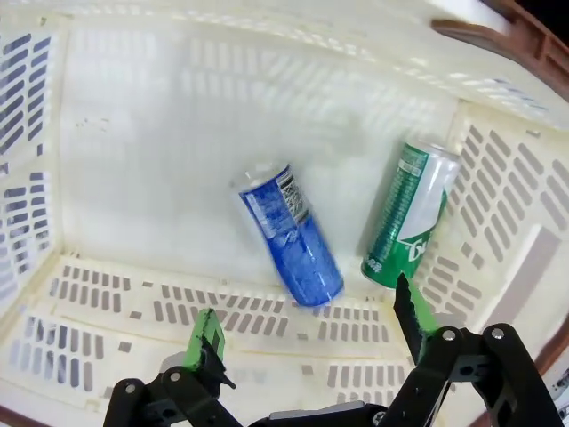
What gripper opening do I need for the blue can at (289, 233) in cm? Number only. 4.4
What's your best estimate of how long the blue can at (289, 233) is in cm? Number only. 13.7
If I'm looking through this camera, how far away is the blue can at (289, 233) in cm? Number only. 25.3
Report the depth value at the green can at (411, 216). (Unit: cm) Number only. 25.6
